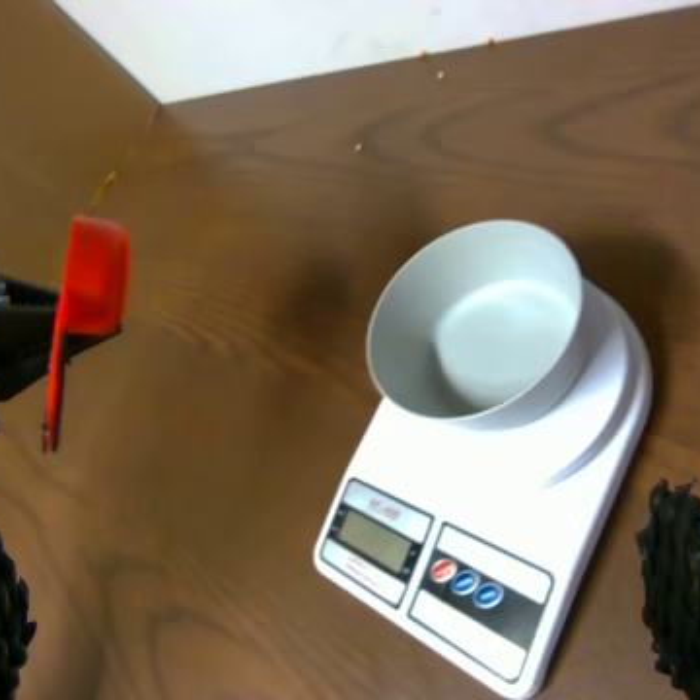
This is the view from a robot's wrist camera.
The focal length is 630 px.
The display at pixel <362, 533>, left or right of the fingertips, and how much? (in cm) 3.0 cm to the right
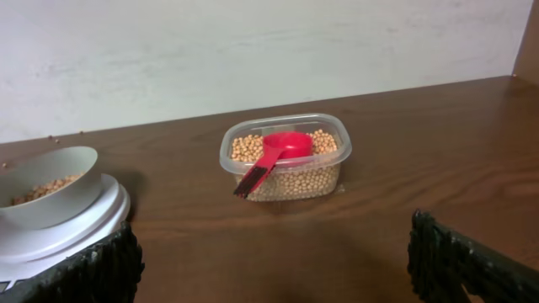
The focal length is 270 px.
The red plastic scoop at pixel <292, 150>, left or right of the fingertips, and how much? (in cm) 2.8 cm to the right
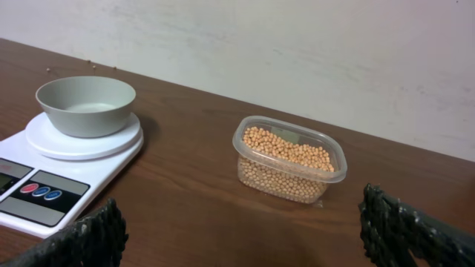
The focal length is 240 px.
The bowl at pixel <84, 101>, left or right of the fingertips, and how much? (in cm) 23.9 cm to the left
